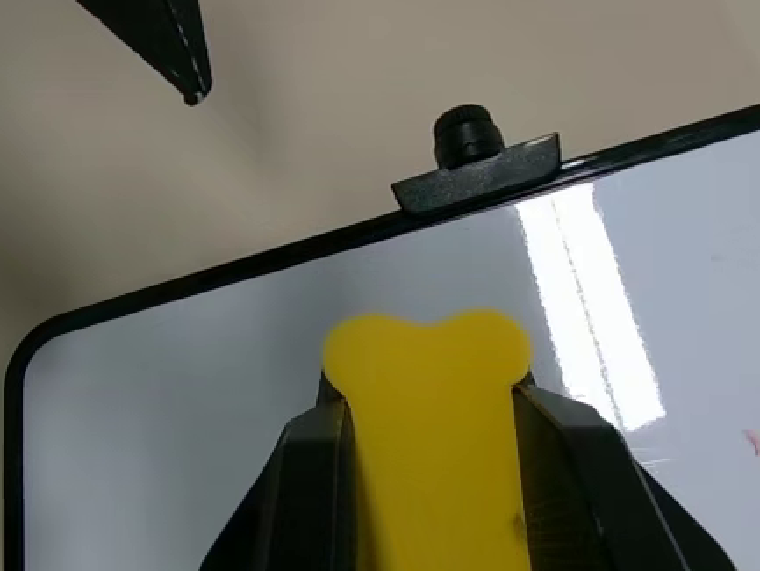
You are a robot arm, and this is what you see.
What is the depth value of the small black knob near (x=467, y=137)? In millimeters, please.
approx. 138 mm
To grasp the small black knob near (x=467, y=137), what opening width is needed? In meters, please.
approx. 0.013 m
